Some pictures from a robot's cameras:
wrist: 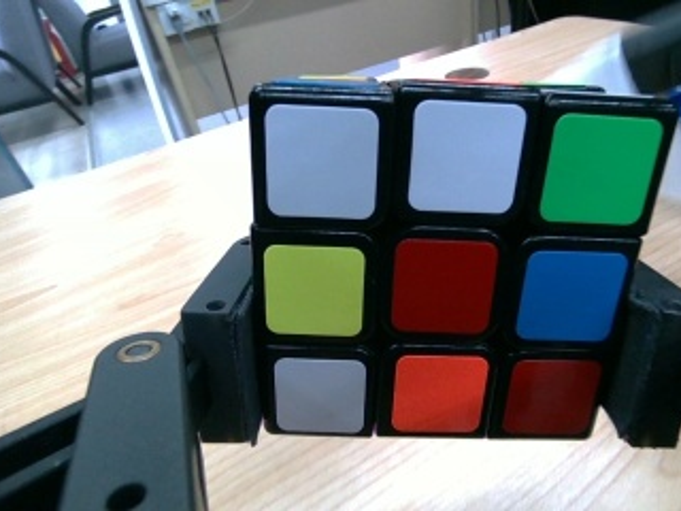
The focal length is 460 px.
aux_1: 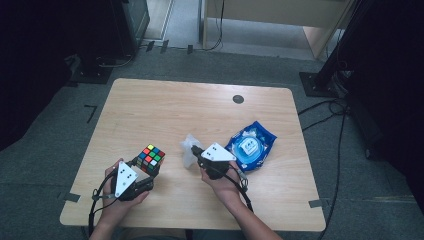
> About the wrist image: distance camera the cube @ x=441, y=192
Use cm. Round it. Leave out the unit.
7
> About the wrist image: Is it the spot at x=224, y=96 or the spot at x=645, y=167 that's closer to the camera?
spot at x=645, y=167
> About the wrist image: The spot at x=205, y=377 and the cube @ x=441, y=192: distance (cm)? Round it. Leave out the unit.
5
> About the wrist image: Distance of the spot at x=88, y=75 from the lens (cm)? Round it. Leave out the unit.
324
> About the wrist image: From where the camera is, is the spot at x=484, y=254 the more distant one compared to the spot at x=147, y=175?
no
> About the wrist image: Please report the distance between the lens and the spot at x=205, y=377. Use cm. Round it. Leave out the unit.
7
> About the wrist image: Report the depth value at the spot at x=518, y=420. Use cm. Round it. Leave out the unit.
8
